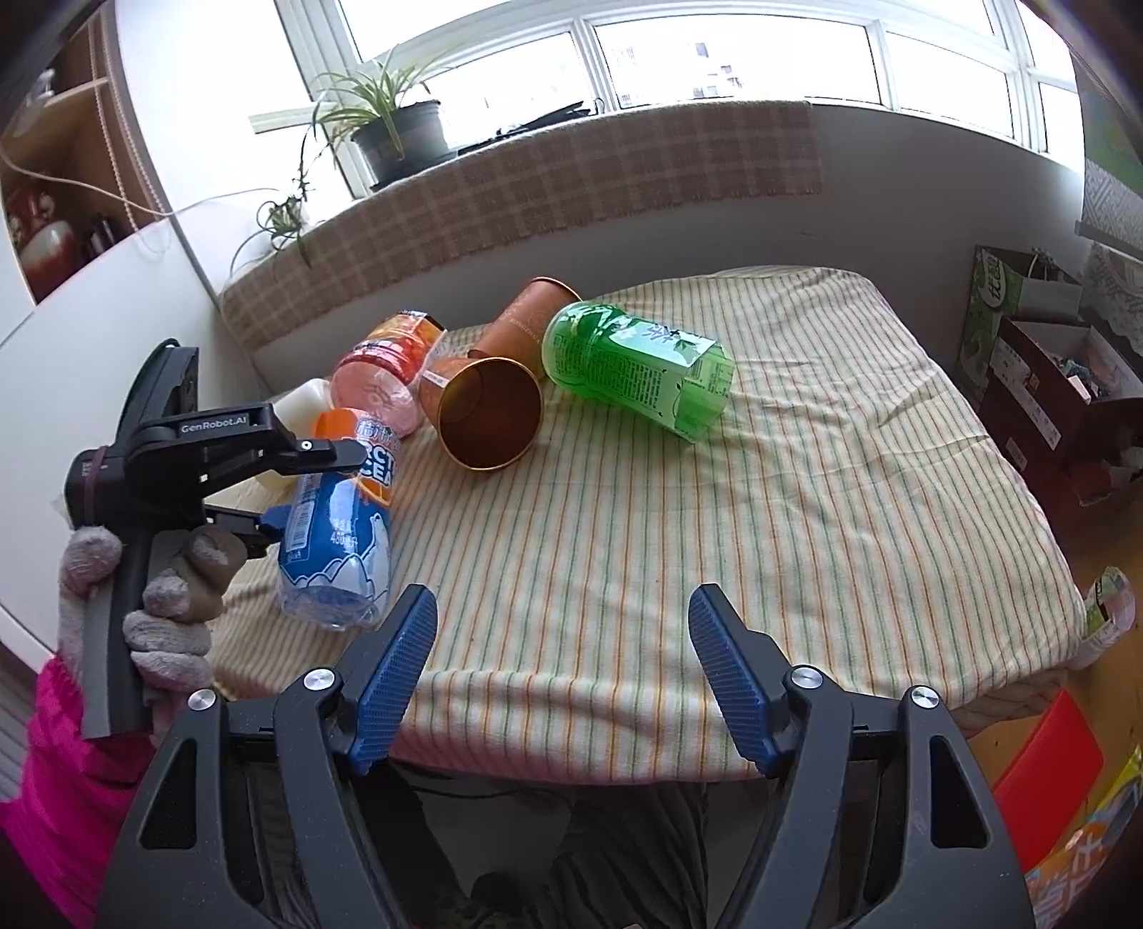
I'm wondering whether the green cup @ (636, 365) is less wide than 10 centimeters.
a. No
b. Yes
b.
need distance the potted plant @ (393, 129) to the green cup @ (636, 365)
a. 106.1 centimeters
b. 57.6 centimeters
b.
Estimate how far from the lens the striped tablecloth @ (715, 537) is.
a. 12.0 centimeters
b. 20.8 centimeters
b.
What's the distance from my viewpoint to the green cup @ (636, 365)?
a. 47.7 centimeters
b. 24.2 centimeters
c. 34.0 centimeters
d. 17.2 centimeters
b.
